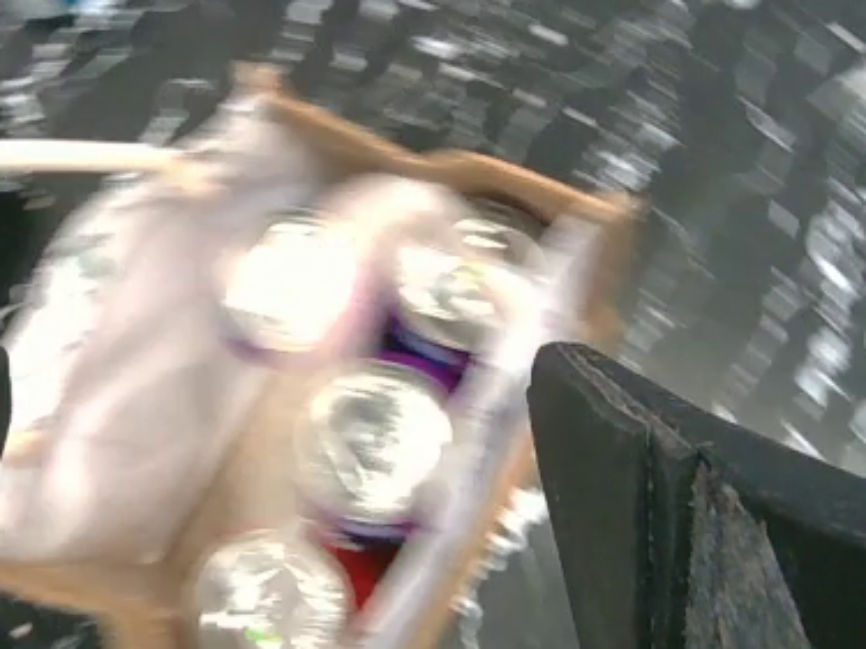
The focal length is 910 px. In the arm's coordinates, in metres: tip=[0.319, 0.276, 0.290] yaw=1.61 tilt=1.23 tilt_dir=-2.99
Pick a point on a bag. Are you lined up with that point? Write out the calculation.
Bag: at (146, 453)
Spot straight below the gripper: (426, 462)
Gap right in the image ≈ -0.120 m
Gap up in the image ≈ 0.012 m
Image right, in the arm's axes = (cos(yaw), sin(yaw)) = (cos(1.61), sin(1.61)) = (-0.039, 0.999)
Image up, in the arm's axes = (-sin(yaw), cos(yaw)) = (-0.999, -0.039)
Move = gap right * image right + gap up * image up = -0.120 * (-0.039, 0.999) + 0.012 * (-0.999, -0.039) = (-0.007, -0.120) m
Target = tip + move = (0.319, 0.276) + (-0.007, -0.120) = (0.312, 0.156) m
Distance to move = sqrt((-0.007)^2 + (-0.120)^2) = 0.120 m
Lined up (within 0.02 m)? 0.120 >= 0.02, so no
